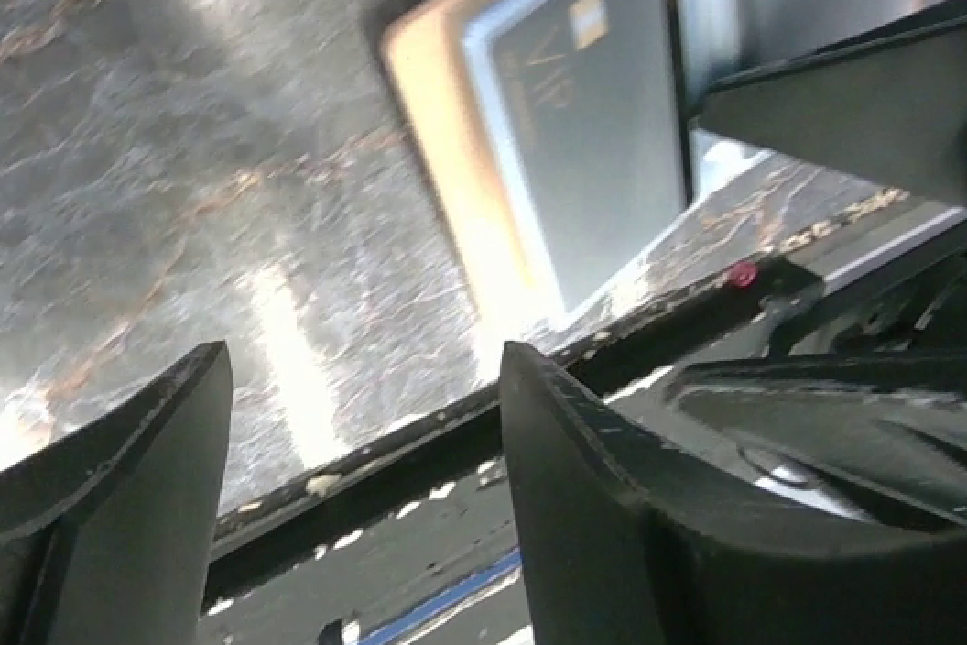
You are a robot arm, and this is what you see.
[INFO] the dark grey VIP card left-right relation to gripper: Right.
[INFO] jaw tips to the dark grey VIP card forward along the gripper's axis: 6.4 cm.
